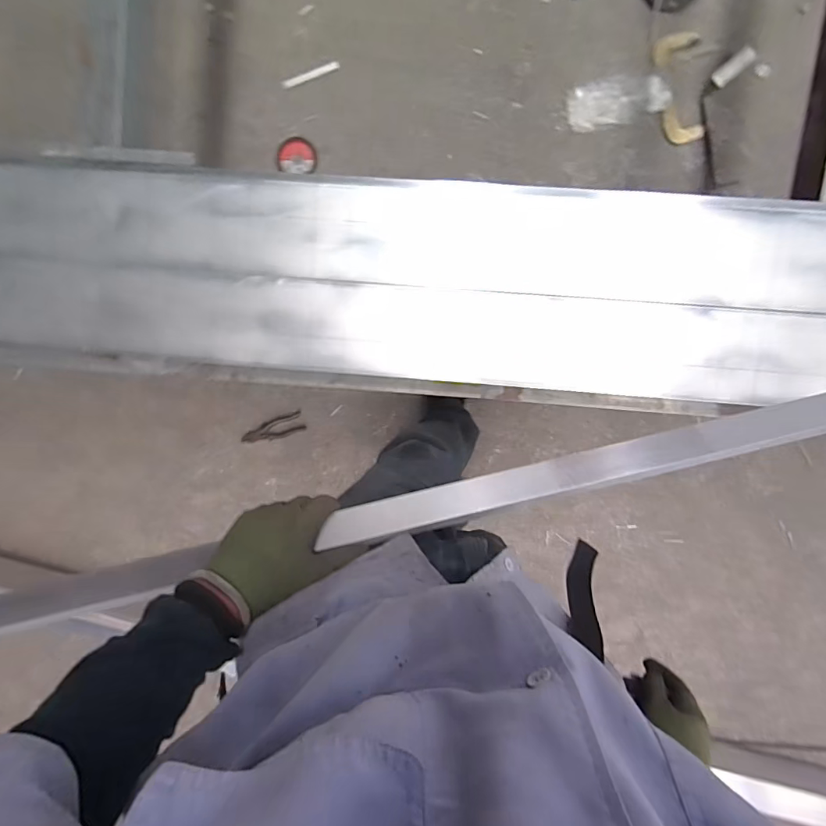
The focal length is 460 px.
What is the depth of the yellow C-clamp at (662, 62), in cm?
111.0
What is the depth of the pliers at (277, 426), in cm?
131.7
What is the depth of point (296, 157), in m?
1.193
